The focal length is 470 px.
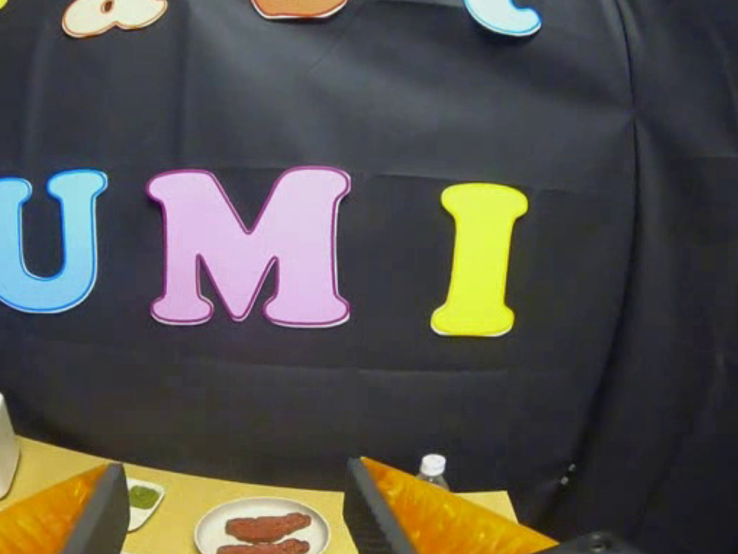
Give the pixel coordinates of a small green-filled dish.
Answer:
(144, 496)

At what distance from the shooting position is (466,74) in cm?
78.2

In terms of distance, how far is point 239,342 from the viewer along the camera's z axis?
31.36 inches

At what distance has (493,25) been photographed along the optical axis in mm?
774

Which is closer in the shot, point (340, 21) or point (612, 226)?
point (340, 21)

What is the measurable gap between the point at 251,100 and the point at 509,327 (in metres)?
0.643

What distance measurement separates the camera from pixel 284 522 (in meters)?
0.606

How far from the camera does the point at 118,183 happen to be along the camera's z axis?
746mm

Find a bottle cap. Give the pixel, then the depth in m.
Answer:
(431, 469), 0.518 m

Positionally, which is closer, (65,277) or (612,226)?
(65,277)

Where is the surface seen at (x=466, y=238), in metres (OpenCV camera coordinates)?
(0.171, -0.075, 0.813)

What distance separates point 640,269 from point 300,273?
652 millimetres

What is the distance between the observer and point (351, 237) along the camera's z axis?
0.794 meters

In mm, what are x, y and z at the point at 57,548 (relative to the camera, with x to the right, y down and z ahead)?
(-64, 72, 73)

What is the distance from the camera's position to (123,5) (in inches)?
27.97

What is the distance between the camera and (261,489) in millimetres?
709

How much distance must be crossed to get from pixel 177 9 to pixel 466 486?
3.971ft

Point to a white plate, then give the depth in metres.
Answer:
(260, 537), 0.570 metres

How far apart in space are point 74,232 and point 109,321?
0.203 metres
